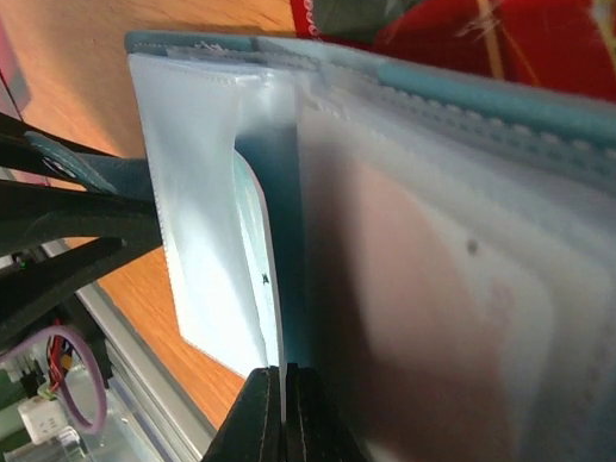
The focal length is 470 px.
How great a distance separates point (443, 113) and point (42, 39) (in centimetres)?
20.0

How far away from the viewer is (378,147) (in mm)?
70

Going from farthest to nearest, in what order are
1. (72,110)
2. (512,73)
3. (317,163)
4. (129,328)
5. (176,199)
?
(129,328)
(72,110)
(176,199)
(317,163)
(512,73)

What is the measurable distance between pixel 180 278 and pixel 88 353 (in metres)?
0.219

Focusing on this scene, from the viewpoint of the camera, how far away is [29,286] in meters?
0.136

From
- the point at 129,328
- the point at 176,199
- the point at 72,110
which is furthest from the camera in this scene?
the point at 129,328

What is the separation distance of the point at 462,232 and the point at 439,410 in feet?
0.109

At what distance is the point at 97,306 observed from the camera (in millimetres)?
311

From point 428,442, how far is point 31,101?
257mm

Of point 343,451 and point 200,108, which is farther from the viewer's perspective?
point 200,108

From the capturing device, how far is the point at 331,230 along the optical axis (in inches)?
3.31

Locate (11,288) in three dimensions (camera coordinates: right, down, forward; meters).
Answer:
(-0.089, 0.017, 0.135)

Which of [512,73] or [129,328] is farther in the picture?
[129,328]

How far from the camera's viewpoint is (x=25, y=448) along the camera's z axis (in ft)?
2.258

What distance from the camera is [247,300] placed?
0.117 m

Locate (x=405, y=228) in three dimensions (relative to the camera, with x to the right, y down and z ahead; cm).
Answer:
(1.5, 0.0, 7.1)

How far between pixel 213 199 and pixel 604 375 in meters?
0.081

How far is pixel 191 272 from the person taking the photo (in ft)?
0.430

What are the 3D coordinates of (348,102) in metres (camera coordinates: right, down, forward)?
(0.006, -0.020, 0.072)

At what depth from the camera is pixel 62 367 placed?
0.349m

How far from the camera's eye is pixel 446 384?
0.076 meters

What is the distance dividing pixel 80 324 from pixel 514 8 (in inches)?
13.05

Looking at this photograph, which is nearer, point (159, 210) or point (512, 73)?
point (512, 73)
